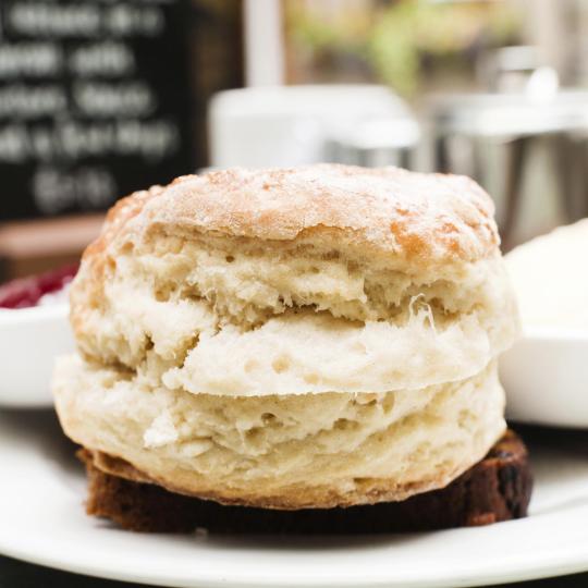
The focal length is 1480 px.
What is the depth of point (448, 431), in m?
0.25
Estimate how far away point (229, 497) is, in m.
0.25
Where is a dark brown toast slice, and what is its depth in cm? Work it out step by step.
Pixel: (413, 513)
Opposite edges: (89, 513), (530, 493)
Size in the image = sqrt((530 - 89)^2 + (513 - 493)^2) = 441 px
True size ≈ 7.7 cm
Distance = focal length * true size / size in the image = 1480 * 7.7 / 441 = 25.8 cm
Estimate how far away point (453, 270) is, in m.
0.24
